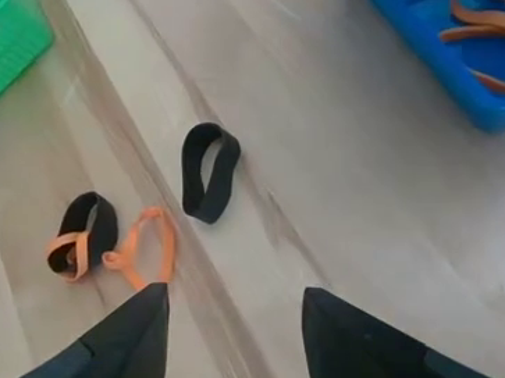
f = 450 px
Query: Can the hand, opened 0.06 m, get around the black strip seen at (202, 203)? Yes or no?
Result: Yes
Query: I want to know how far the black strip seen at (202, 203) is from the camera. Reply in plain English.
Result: Seen from the camera, the black strip seen at (202, 203) lies at a depth of 24.0 cm.
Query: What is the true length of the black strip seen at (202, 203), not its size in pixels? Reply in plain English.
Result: Physically, the black strip seen at (202, 203) is about 5.4 cm in length.
